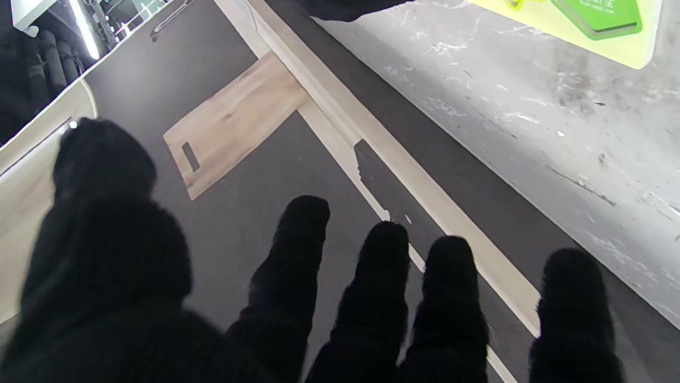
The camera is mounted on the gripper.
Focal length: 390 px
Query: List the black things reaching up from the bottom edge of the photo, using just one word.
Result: Fingers
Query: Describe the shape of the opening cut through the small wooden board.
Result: The opening is a narrow rectangle.
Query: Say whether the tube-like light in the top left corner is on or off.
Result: The light is on.
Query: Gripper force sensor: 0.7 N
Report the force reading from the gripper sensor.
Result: The gripper force sensor reads 0.7 N.
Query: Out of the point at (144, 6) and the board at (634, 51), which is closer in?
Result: board at (634, 51)
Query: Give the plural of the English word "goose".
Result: Geese
